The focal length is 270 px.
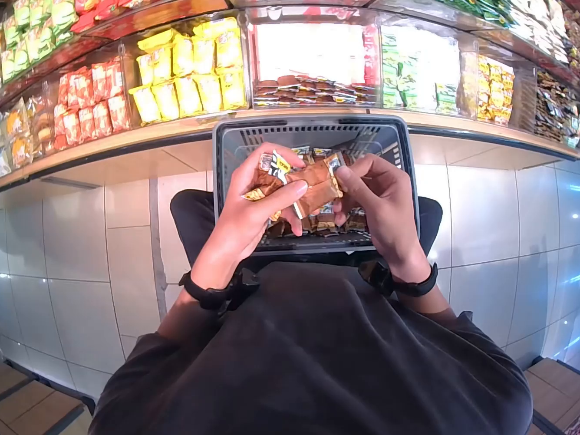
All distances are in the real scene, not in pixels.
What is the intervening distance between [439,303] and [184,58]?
691 millimetres

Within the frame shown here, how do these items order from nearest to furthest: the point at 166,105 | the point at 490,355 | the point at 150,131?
the point at 490,355 → the point at 166,105 → the point at 150,131

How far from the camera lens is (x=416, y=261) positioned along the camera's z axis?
0.971ft

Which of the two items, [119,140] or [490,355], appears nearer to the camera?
[490,355]

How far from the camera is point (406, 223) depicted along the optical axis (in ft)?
0.93

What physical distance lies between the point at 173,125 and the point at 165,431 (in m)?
0.64

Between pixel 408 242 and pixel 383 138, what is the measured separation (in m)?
0.51

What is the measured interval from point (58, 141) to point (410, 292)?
90.5 centimetres

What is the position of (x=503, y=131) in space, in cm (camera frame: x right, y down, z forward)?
(71.4, -29.5, 64.4)

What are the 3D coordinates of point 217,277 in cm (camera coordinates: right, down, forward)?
(-9.3, 7.6, 32.6)

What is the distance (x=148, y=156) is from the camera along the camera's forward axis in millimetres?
1141

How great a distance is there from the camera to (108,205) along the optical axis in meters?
1.13

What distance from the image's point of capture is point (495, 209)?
3.986 ft

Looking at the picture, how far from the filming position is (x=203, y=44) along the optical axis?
493 mm

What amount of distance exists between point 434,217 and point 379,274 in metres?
0.41

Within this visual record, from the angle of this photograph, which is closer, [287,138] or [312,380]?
[312,380]

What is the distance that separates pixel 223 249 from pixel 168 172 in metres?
1.04

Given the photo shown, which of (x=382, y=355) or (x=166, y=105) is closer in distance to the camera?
(x=382, y=355)

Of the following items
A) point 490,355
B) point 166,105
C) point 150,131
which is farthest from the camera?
point 150,131

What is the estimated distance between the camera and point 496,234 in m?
1.21

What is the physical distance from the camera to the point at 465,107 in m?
0.61

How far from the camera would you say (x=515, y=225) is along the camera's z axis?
1215mm

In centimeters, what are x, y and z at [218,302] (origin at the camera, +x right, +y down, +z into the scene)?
(-9.6, 11.4, 33.9)
